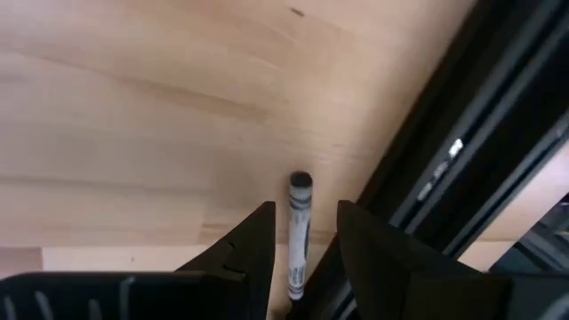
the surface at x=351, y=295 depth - 14.3 centimeters
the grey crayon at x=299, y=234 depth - 12.1 centimeters
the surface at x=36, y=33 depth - 6.4 centimeters
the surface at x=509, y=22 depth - 9.1 centimeters
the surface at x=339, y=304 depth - 14.3 centimeters
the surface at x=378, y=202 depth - 12.7 centimeters
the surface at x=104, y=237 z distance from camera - 10.0 centimeters
